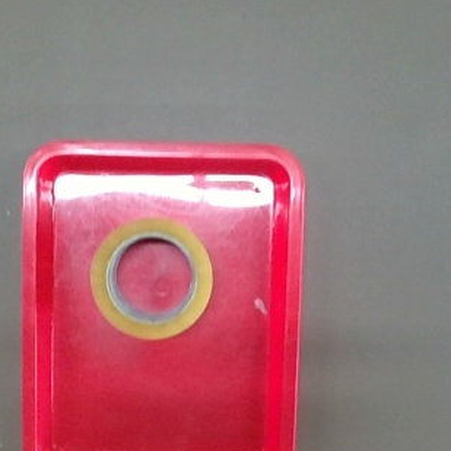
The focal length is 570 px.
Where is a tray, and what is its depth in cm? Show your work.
Pixel: (279, 369)
Opposite edges: (23, 313), (300, 319)
Apparent size = √((300 − 23)² + (319 − 313)²) = 277 px
True size ≈ 26.6 cm
Depth = focal length × true size ÷ apparent size = 570 × 26.6 ÷ 277 = 54.7 cm
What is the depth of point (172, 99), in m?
0.554
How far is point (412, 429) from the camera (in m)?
0.576
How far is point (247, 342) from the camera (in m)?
0.570
